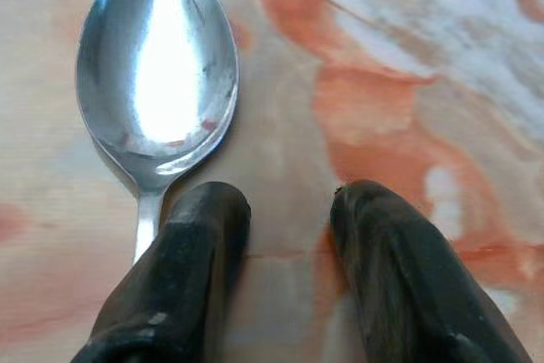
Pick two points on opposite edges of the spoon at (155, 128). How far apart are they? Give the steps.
Real size ≈ 3.6 cm
Edge pixels: (88, 128), (226, 128)
Size in the image = 226 - 88 = 138 px
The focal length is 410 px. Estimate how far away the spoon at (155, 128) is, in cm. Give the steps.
Distance = focal length × real size / size in the image = 410 × 3.6 / 138 = 10.7 cm
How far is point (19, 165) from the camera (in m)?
0.10
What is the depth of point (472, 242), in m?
0.12
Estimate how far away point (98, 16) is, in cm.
11.4
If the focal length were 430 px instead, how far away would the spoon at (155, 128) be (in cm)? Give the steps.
Distance = focal length × real size / size in the image = 430 × 3.6 / 138 = 11.2 cm
